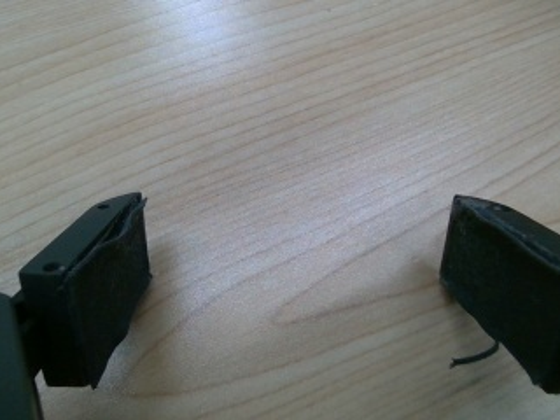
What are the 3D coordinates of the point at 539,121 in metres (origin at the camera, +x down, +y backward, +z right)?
(-0.030, -0.132, 0.087)

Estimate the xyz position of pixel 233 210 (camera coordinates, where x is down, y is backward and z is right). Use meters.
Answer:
(0.000, -0.112, -0.014)

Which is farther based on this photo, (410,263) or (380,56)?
(380,56)

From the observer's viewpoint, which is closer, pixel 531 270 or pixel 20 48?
pixel 531 270

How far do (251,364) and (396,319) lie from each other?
39 millimetres

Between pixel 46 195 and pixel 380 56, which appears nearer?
pixel 46 195

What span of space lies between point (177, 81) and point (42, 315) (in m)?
0.10

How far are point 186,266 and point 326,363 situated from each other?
0.04 metres

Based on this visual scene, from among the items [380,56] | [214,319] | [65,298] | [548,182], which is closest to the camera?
[65,298]

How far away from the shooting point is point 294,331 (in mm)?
98

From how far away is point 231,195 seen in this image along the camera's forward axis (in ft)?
0.38

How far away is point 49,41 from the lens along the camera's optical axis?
0.14 m

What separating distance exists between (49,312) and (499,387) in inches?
3.96

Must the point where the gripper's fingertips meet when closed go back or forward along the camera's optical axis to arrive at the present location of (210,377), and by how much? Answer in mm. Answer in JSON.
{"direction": "back", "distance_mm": 22}

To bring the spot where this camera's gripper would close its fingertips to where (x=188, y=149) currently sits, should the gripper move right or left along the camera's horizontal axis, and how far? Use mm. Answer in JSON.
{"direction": "left", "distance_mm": 32}

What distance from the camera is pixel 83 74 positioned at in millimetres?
133

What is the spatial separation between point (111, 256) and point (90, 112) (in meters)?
0.08

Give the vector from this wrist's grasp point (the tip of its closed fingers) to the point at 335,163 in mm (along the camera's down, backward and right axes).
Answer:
(-22, -7, 14)

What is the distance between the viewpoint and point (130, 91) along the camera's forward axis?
0.13 meters

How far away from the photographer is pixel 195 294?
0.10 meters

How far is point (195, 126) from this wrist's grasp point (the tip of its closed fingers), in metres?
0.05

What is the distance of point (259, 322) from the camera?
0.324 ft

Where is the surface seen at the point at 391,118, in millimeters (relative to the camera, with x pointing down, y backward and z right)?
(-31, -130, 37)

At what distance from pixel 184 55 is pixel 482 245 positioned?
0.12m

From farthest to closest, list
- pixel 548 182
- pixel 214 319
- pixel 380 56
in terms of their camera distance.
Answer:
1. pixel 380 56
2. pixel 548 182
3. pixel 214 319

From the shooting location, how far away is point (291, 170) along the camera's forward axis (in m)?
0.12

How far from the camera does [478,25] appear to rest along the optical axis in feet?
0.50
